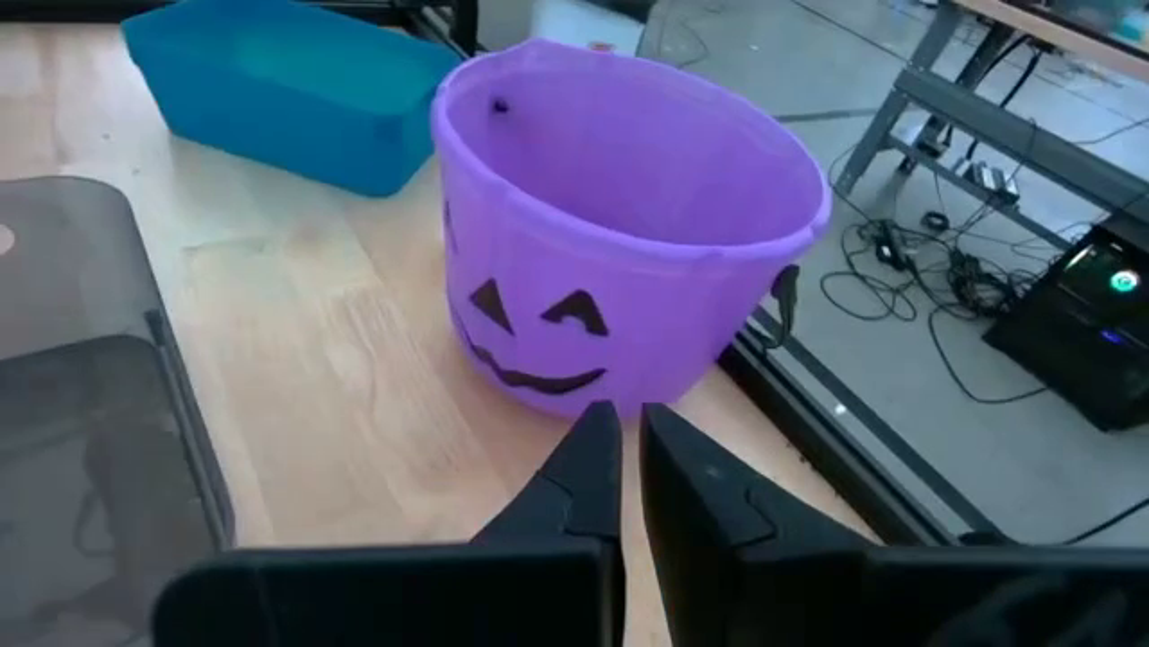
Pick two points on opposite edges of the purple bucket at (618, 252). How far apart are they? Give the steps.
Physical span ~ 19.1 cm
Edges: (469, 353), (698, 77)
Apparent span = sqrt((698 - 469)**2 + (353 - 77)**2) = 359 px
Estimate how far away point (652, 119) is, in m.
0.32
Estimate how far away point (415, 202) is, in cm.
40.1
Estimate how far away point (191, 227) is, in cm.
33.8
